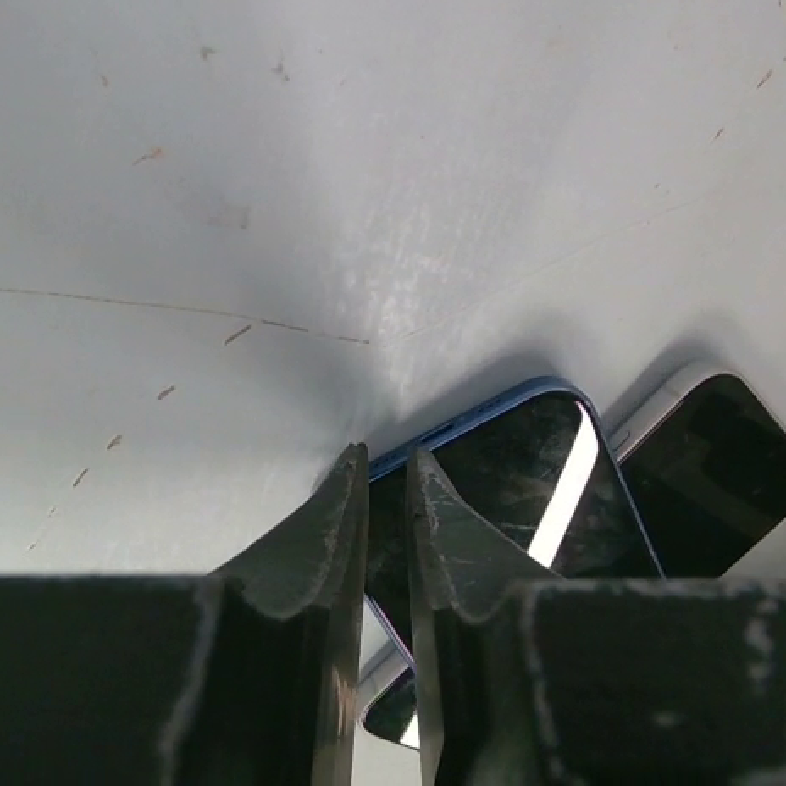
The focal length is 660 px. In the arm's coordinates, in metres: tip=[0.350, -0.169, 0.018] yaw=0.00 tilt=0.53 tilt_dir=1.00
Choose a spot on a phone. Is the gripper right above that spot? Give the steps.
Phone: pixel (715, 471)
Going straight down, the gripper lands at: (375, 443)
Offset right in the image ≈ 0.097 m
Offset up in the image ≈ -0.023 m
Image right, in the arm's axes = (cos(yaw), sin(yaw)) = (cos(0.00), sin(0.00)) = (1.000, 0.000)
Image up, in the arm's axes = (-sin(yaw), cos(yaw)) = (0.000, 1.000)
Move = offset right * image right + offset up * image up = 0.097 * (1.000, 0.000) + (-0.023) * (0.000, 1.000) = (0.097, -0.023) m
Goal = tip + move = (0.350, -0.169) + (0.097, -0.023) = (0.447, -0.192) m
Length of the move = sqrt(0.097^2 + (-0.023)^2) = 0.100 m
Lined up (within 0.02 m)? 0.100 >= 0.02, so no
